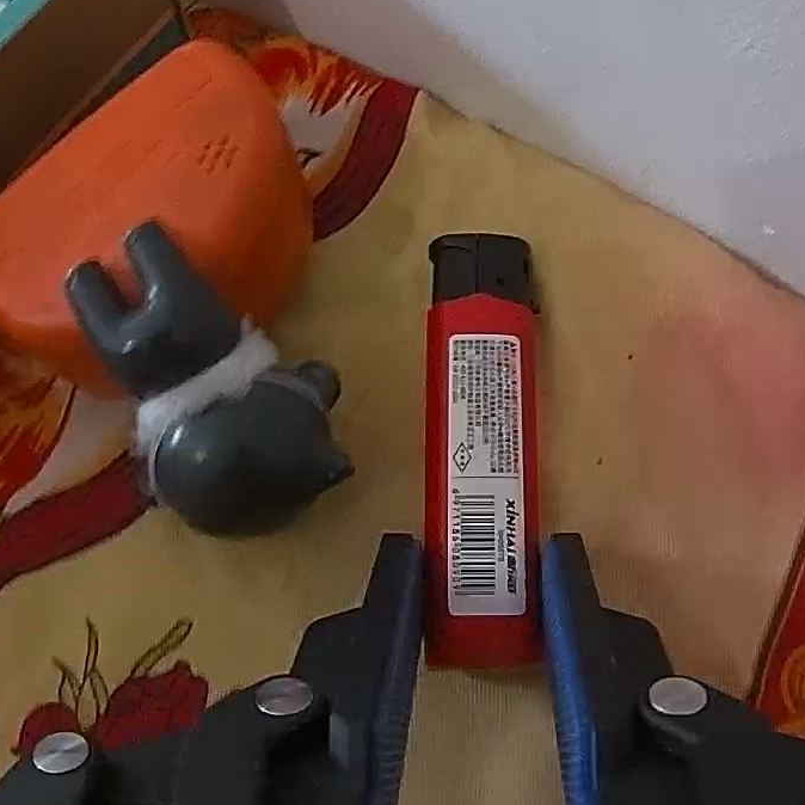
Q: How much is the width of the red lighter near (481, 324)? Round it.
A: roughly 2 centimetres
Q: How far is the orange case near (189, 146) from where the picture was taken? Round it.
A: 12 centimetres, roughly.
